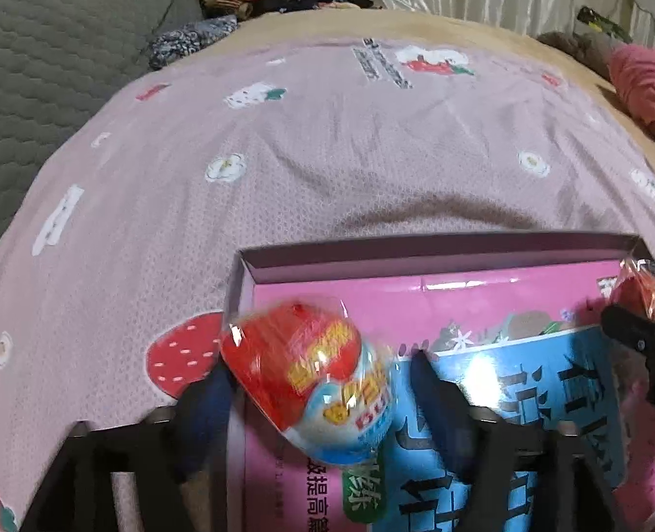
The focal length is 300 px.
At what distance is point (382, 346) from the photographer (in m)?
0.148

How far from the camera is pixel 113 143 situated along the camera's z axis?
291 millimetres

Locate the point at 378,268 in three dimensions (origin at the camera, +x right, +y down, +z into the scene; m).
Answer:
(0.028, 0.001, 0.165)

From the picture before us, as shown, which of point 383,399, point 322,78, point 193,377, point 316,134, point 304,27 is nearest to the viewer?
point 383,399

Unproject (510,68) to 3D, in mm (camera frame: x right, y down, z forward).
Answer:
(337, -368, 390)

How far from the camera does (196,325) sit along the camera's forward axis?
0.159 m

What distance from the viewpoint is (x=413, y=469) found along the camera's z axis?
4.44 inches

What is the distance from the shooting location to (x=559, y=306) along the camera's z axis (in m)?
0.148

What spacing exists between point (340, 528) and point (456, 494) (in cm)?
5.6

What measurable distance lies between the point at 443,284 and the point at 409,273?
0.069 feet

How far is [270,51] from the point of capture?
0.436 metres

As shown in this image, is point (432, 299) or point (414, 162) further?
point (414, 162)

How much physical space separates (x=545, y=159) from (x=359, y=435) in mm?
283

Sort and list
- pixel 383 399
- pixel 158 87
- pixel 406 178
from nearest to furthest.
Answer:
1. pixel 383 399
2. pixel 406 178
3. pixel 158 87

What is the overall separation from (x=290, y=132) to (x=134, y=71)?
2.391 feet

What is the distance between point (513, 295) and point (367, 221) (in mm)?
102

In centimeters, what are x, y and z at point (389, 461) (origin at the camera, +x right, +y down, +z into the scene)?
(2.9, 9.0, 11.6)

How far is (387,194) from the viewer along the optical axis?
191 millimetres

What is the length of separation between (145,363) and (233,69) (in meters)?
0.444

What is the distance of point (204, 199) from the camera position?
0.210 meters

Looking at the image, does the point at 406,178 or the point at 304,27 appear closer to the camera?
the point at 406,178

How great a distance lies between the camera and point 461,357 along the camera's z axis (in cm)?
14.1

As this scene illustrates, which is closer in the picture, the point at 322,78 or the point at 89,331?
the point at 89,331
